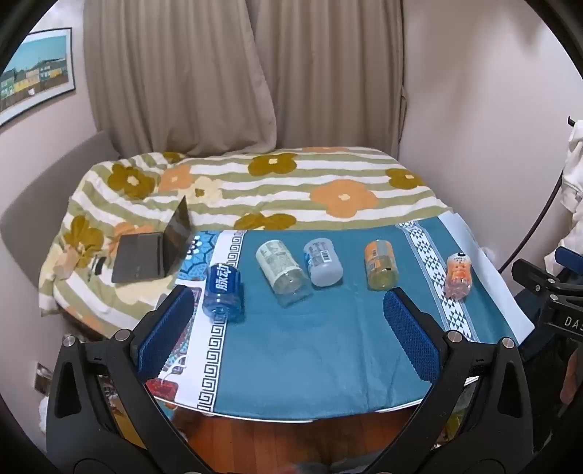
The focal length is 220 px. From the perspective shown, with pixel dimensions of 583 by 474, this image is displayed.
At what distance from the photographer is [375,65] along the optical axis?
3.830ft

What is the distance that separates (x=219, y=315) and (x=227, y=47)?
1.36 meters

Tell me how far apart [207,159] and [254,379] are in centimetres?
126.3

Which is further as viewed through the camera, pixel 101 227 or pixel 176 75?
pixel 176 75

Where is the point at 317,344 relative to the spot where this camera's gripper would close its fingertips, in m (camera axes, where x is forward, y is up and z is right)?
(0.190, -0.157, 0.043)

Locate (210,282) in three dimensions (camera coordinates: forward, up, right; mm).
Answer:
(351, -98, -133)

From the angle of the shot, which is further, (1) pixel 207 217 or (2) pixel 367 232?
(1) pixel 207 217

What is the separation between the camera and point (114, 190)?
90.4cm

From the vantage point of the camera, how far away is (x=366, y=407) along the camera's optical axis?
0.23 metres

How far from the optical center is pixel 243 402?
24.3 centimetres

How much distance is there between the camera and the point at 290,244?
19.61 inches

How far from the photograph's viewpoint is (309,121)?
1.43 m

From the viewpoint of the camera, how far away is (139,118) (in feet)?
3.84

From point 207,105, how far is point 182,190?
1.960ft

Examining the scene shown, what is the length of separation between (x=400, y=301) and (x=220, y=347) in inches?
12.72

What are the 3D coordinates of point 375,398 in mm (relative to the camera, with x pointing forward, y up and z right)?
(235, -254, 123)

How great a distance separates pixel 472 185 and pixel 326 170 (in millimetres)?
761

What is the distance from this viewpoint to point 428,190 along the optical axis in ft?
3.01

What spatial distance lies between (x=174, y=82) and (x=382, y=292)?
1.55 metres

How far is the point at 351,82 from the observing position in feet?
4.07

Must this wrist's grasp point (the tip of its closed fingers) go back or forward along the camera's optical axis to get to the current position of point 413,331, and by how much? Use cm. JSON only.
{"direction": "back", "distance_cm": 5.3}

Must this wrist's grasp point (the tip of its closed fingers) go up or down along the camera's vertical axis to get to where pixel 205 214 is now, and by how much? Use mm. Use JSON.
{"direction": "up", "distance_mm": 75}

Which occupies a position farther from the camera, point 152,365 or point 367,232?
point 367,232

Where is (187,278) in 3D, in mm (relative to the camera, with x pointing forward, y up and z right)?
(426, -115, -214)

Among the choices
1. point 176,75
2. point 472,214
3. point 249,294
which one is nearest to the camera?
point 249,294

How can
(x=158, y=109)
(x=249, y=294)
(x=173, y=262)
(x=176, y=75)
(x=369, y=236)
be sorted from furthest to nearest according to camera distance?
(x=158, y=109) → (x=176, y=75) → (x=173, y=262) → (x=369, y=236) → (x=249, y=294)

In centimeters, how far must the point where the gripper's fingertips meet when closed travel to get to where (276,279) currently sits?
24.1
